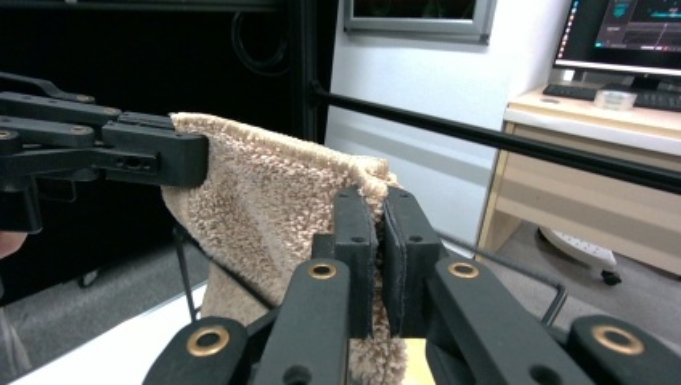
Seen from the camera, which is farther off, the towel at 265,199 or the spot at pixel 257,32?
The spot at pixel 257,32 lies farther out.
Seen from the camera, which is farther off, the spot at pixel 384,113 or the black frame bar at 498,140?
The spot at pixel 384,113 lies farther out.
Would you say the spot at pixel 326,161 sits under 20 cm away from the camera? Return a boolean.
true
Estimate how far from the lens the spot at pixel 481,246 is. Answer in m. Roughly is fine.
1.44 m from the camera.
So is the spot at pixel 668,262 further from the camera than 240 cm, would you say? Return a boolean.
false
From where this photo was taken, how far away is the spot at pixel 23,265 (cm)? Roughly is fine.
Maybe 120 cm.
